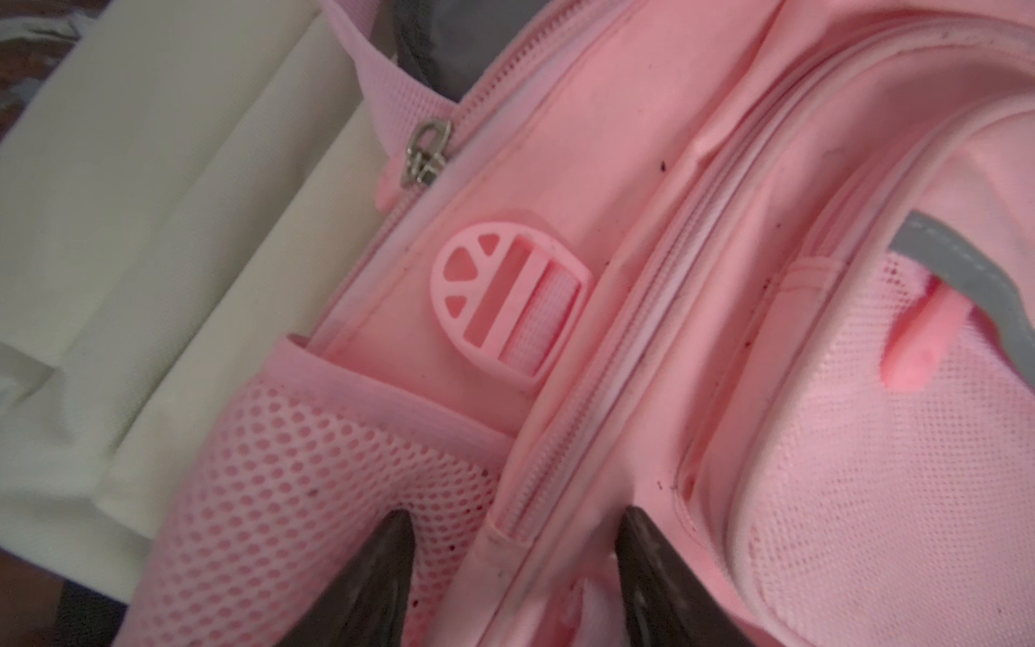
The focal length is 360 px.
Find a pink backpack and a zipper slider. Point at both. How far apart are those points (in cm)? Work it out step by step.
Pink backpack: at (674, 331), depth ~ 8.8 cm
Zipper slider: at (426, 158), depth ~ 8.7 cm
Gap across the image ~ 7.1 cm
Depth gap = 8.8 - 8.7 = 0.1 cm
Straight-line distance = sqrt(gap across the image**2 + depth gap**2) = sqrt(7.1**2 + 0.1**2) = 7.1 cm
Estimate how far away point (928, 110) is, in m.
0.09
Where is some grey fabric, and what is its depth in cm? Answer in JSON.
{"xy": [925, 241], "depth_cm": 8.3}
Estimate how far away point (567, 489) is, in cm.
8.5
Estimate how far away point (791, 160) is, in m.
0.09
